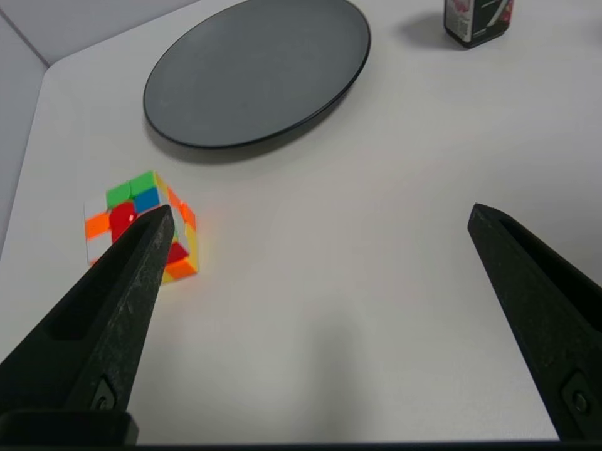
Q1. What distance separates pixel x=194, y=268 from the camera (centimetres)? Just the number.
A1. 29.2

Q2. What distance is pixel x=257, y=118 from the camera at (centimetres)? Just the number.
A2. 36.0

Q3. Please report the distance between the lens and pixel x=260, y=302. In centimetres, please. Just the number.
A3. 27.2

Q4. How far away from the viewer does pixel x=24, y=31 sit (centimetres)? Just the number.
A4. 51.1

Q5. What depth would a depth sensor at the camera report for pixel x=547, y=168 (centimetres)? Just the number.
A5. 27.1

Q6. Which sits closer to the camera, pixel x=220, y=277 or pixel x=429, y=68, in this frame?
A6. pixel x=220, y=277

